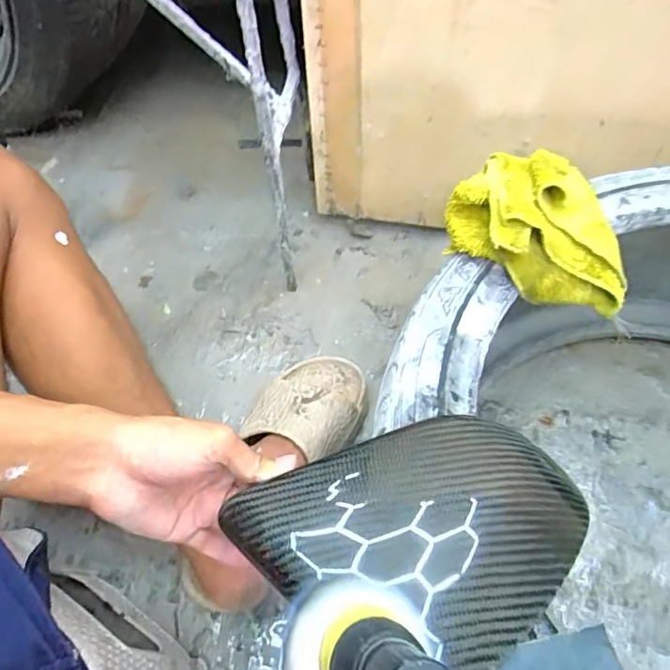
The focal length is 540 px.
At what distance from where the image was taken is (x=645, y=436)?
1.986 ft

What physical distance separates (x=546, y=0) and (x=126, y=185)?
27.10 inches

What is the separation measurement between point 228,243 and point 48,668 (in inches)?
23.33

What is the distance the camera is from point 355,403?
0.61 meters

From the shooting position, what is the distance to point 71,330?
1.494 ft

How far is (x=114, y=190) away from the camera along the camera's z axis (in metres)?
0.91

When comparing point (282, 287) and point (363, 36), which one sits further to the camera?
point (282, 287)

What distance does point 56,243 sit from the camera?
0.48m

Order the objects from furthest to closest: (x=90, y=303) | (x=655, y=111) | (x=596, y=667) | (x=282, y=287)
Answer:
1. (x=282, y=287)
2. (x=655, y=111)
3. (x=90, y=303)
4. (x=596, y=667)

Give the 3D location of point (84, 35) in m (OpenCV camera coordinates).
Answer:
(-0.375, -0.449, 0.810)

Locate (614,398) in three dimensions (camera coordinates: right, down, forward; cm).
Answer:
(32.7, 7.4, 63.2)

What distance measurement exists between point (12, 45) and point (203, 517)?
807 millimetres

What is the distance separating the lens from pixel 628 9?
0.52 m

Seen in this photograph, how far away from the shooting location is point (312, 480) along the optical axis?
0.35 meters

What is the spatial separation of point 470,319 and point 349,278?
34.8 cm

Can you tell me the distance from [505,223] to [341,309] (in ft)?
1.11

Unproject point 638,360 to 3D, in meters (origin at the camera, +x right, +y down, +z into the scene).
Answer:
(0.371, 0.032, 0.660)

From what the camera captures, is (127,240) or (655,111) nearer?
(655,111)

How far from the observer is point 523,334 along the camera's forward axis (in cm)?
66.3

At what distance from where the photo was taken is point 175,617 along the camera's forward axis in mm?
541

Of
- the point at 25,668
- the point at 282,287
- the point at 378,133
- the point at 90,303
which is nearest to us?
the point at 25,668

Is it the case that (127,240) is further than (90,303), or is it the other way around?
(127,240)

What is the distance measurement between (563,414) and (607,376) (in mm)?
77
